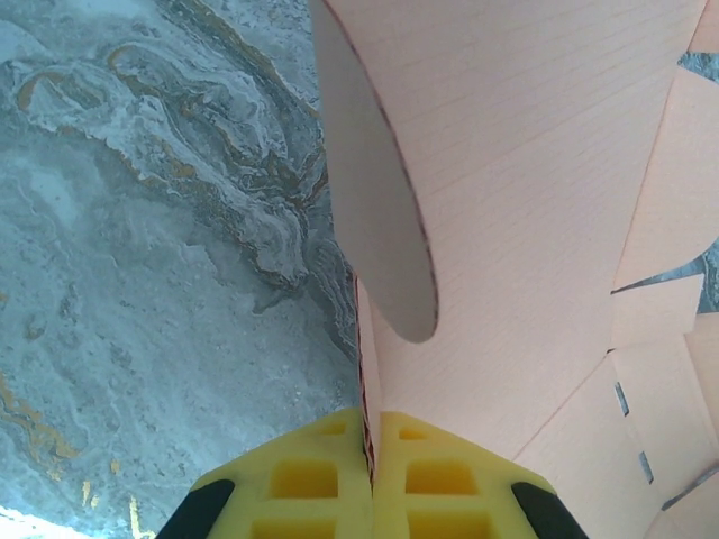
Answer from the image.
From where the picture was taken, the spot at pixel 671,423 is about ten inches away.
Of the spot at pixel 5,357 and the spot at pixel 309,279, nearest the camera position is the spot at pixel 5,357.
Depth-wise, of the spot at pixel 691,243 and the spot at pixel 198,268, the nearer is the spot at pixel 198,268.
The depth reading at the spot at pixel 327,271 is six inches.
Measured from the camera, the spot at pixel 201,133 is six inches away.
